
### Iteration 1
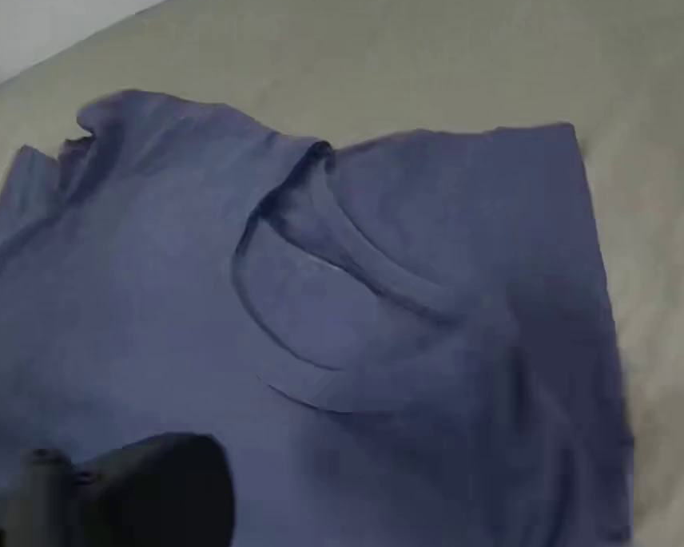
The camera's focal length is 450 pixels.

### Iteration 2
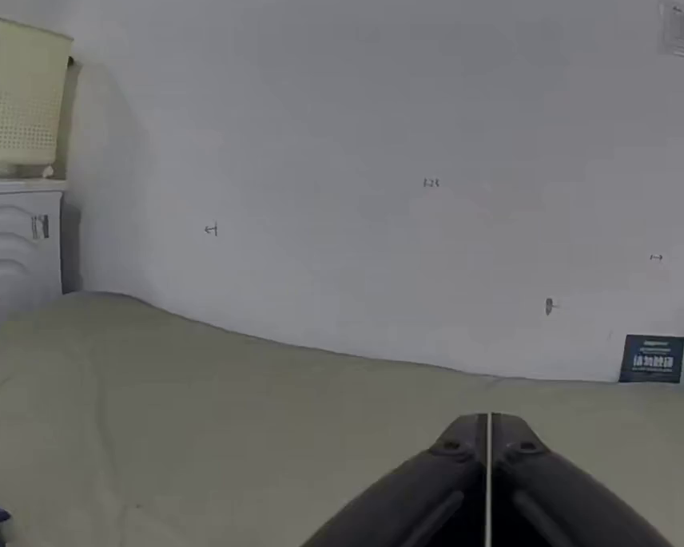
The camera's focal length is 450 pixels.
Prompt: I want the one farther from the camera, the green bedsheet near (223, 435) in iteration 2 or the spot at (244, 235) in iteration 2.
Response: The spot at (244, 235) in iteration 2 is the more distant one.

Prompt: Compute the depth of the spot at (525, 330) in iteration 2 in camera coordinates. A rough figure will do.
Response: That's 110 centimeters.

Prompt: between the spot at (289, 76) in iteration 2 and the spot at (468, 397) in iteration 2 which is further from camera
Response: My answer is the spot at (289, 76) in iteration 2.

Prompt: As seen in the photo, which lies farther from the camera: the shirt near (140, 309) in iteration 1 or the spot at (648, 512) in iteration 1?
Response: The shirt near (140, 309) in iteration 1 is more distant.

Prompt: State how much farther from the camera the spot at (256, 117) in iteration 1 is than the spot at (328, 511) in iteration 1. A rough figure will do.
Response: Around 20 centimeters, I think.

